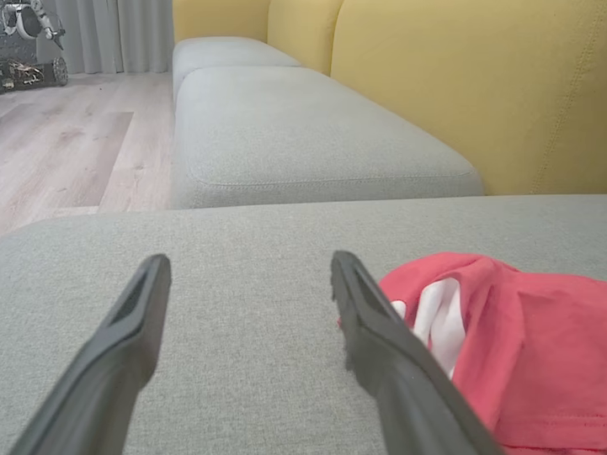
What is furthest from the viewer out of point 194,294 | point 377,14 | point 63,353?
point 377,14

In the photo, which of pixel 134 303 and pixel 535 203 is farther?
pixel 535 203

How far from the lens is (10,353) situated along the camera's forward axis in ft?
0.92

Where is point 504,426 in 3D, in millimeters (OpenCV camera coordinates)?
(116, 116, 252)

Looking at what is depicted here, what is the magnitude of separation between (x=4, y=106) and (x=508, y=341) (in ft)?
9.57

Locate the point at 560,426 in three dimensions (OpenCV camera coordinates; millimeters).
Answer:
(148, 116, 253)

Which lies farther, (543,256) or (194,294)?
(543,256)

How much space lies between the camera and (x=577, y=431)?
0.819 ft

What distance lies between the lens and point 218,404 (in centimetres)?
26.1

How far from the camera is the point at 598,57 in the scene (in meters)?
0.68

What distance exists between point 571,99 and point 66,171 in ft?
5.11

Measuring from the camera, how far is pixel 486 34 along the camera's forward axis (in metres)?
0.85

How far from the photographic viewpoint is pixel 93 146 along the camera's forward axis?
5.738 feet

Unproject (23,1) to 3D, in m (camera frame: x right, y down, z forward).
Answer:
(-1.982, -1.627, 2.656)

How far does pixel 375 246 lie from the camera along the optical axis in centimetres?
43.5

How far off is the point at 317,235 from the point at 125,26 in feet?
11.96

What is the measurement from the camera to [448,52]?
0.96m

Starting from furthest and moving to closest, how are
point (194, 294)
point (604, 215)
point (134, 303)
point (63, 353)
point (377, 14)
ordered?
point (377, 14) > point (604, 215) > point (194, 294) > point (63, 353) > point (134, 303)

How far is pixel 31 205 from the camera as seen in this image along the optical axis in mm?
1245

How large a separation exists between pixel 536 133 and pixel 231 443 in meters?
0.74

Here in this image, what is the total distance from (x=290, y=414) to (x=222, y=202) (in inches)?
18.10

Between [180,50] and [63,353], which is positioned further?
[180,50]

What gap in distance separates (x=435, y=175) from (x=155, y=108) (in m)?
2.07
